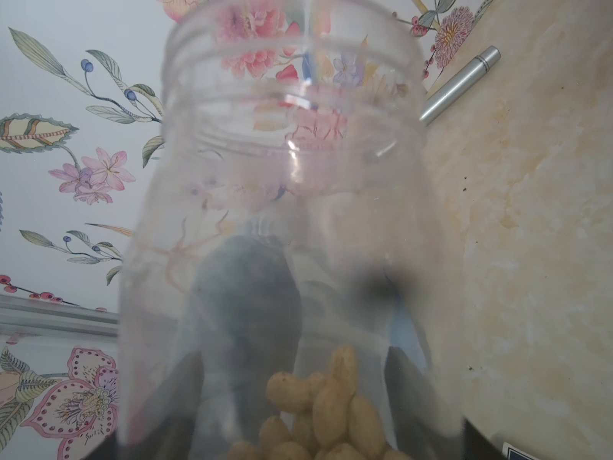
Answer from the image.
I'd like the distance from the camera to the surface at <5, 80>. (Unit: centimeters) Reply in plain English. The estimated depth of the surface at <5, 80> from the camera is 27.2cm.
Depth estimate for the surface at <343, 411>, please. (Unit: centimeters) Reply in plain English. From where the picture was taken, the surface at <343, 411> is about 7.3cm away.
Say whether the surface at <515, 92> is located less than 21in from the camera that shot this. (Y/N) Y
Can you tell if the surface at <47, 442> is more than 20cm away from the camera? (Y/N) Y
